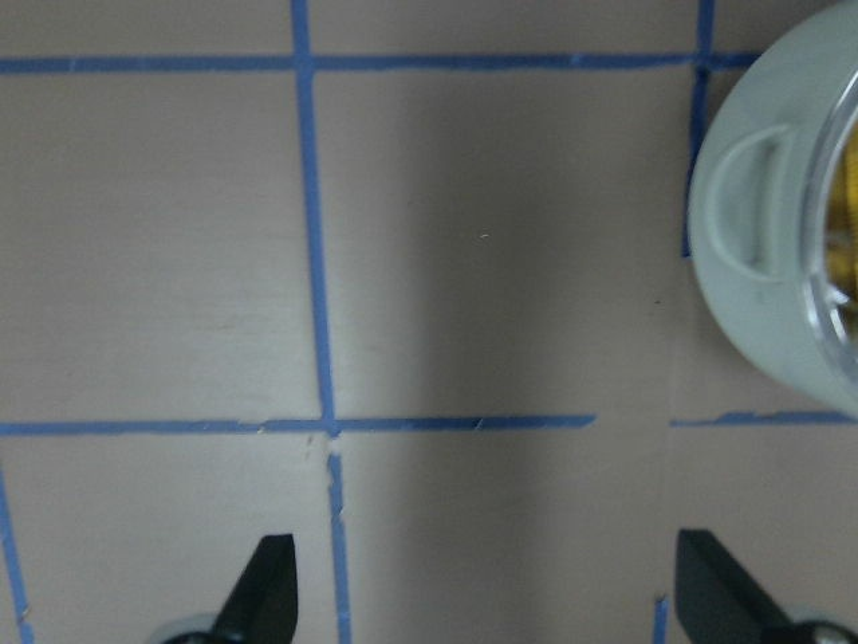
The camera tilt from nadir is 13°.
